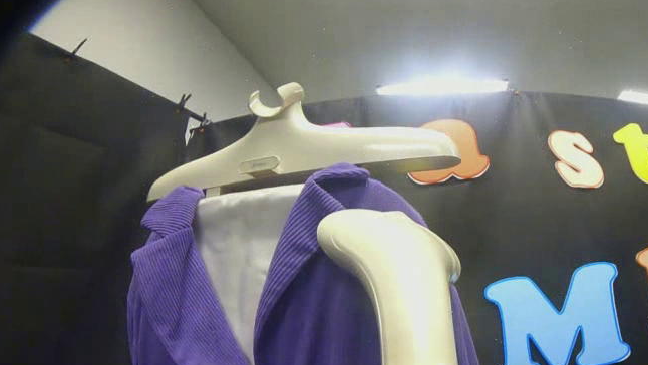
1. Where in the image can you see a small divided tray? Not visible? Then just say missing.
missing
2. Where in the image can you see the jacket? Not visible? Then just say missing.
(x=213, y=353)
